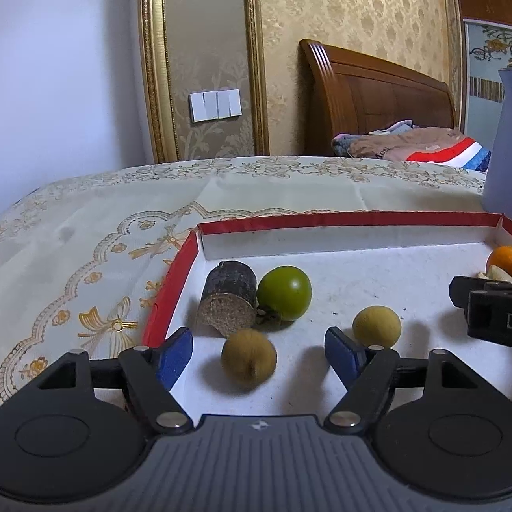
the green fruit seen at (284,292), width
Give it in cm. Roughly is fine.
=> Looks like 3 centimetres.
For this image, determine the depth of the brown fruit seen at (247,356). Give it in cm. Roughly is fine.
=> 14 centimetres, roughly.
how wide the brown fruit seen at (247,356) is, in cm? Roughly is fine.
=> Looks like 3 centimetres.
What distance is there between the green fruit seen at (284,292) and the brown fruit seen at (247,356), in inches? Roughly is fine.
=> I get 2 inches.
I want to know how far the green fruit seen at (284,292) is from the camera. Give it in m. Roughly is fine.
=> 0.17 metres from the camera.
